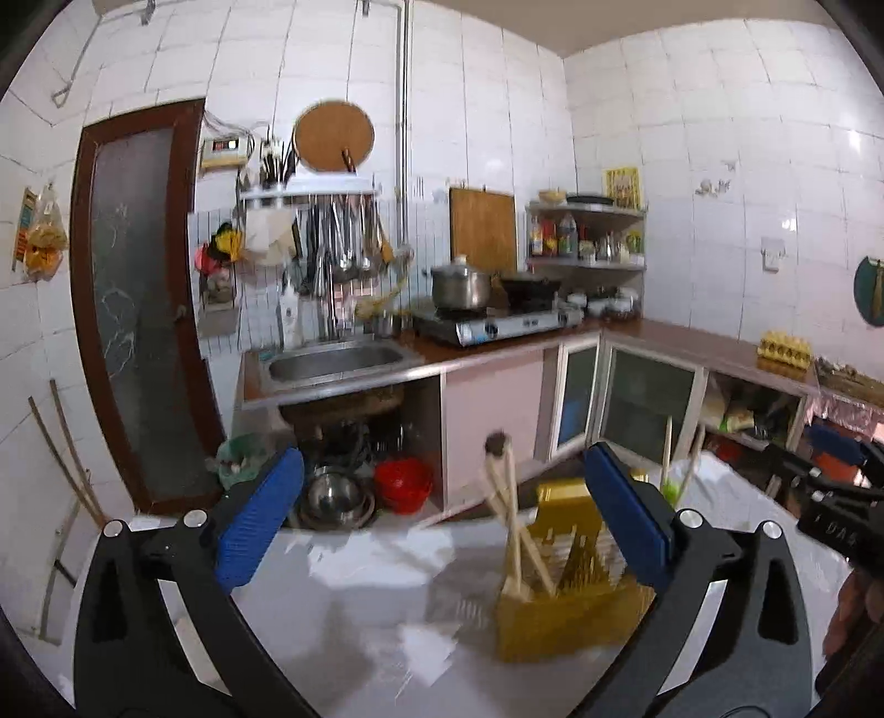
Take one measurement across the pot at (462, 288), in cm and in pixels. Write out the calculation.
Actual size ≈ 22.8 cm
Edge pixels: (432, 284), (490, 282)
Size in pixels = sqrt((490 - 432)^2 + (284 - 282)^2) = 58 px
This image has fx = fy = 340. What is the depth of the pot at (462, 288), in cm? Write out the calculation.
Depth = focal length * actual size / size in pixels = 340 * 22.8 / 58 = 133.7 cm
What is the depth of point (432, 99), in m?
1.406
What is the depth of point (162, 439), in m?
1.124
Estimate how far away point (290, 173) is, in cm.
115.0
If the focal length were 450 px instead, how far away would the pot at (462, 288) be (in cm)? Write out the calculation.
Depth = focal length * actual size / size in pixels = 450 * 22.8 / 58 = 176.9 cm
